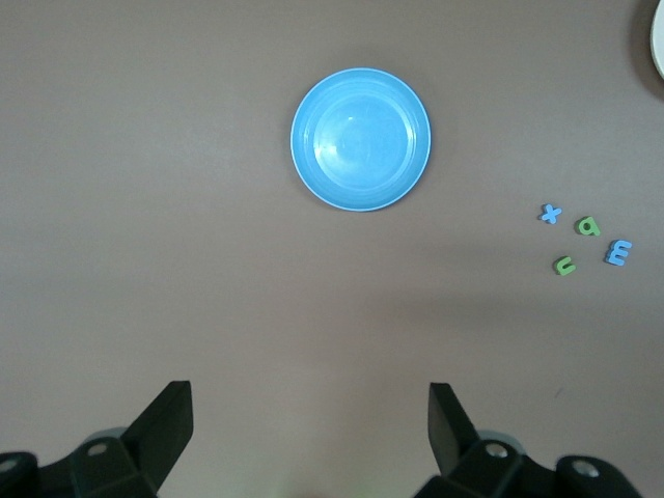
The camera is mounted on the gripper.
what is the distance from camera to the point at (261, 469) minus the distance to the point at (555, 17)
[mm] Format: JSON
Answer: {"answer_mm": 131}
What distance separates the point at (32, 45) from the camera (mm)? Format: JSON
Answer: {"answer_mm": 598}
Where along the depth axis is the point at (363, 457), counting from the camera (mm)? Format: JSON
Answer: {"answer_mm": 676}
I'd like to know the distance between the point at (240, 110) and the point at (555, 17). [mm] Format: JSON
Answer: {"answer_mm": 468}
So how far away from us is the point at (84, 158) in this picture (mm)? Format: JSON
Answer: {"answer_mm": 620}
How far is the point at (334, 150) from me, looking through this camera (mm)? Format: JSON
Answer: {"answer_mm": 596}
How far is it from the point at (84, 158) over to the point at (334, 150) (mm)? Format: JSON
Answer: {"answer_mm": 390}
